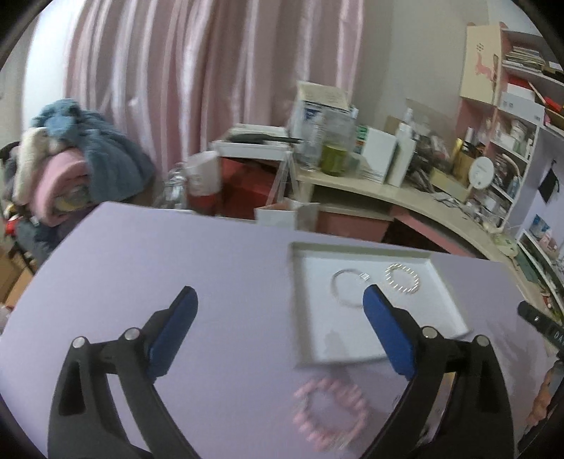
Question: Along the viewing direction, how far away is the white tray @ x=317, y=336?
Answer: The depth is 23.6 cm.

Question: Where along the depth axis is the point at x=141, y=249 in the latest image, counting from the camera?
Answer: It's 30.4 cm away.

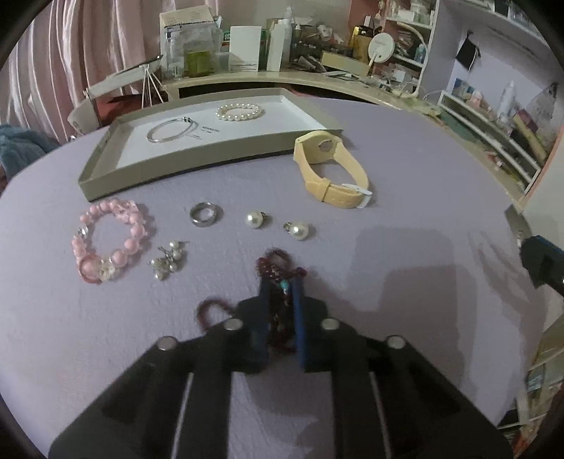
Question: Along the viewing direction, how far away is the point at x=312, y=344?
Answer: It's roughly 7.1 cm from the lens.

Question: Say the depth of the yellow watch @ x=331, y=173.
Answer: 21.0 cm or so.

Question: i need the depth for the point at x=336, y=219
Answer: Its depth is about 17.0 cm.

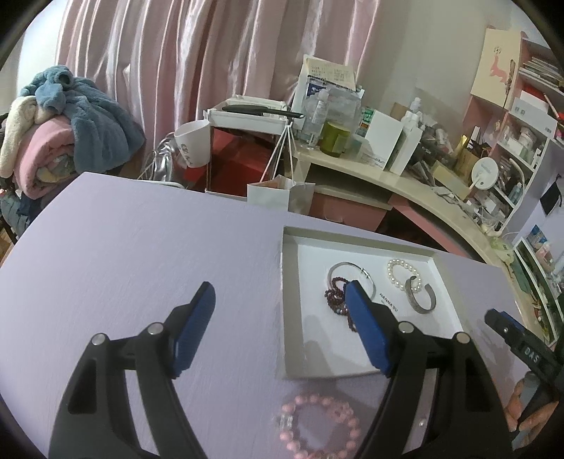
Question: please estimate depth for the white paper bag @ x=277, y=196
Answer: Estimated at 56.2 cm.

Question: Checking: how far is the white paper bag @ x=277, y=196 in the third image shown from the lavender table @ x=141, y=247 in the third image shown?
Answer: Estimated: 38.5 cm.

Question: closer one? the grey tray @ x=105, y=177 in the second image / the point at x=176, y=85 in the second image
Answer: The grey tray @ x=105, y=177 in the second image, it seems.

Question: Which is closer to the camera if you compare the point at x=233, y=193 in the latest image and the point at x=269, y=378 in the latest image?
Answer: That would be the point at x=269, y=378 in the latest image.

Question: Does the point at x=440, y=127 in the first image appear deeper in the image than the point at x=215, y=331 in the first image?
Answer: Yes

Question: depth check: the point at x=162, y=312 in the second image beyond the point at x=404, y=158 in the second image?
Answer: No

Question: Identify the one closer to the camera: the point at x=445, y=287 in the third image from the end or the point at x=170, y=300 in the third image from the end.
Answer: The closer one is the point at x=170, y=300 in the third image from the end.

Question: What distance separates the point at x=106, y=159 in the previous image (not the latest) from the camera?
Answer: Somewhere near 19.7 cm.

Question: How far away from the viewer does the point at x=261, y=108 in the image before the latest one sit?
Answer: Looks like 29.7 cm.

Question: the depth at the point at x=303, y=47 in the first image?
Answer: 68.9 cm or so.

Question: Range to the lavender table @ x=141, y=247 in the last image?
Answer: Looks like 23.6 cm.

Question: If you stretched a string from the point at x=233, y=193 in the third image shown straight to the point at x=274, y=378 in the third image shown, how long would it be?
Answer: I'd say 55.1 cm.

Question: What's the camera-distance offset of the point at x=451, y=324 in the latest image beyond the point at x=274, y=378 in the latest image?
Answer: Close to 7.7 cm.

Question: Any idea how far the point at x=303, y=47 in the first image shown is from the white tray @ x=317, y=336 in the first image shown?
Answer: Approximately 102.8 cm.

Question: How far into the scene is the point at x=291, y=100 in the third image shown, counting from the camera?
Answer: 78.0 cm or so.

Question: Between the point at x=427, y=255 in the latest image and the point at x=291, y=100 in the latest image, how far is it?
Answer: Best guess: 77.0 cm.

